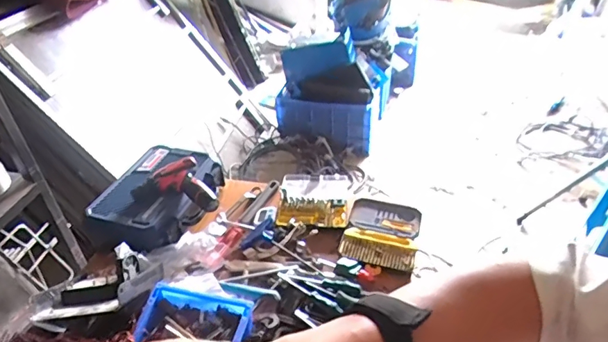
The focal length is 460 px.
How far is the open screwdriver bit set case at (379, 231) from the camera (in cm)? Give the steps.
Edges: (343, 232), (418, 249)
Physical size ≈ 20.8 cm
Size in pixels = √((418 − 343)² + (249 − 232)²) = 77 px
Depth = focal length × physical size ÷ size in pixels = 460 × 20.8 ÷ 77 = 124.3 cm
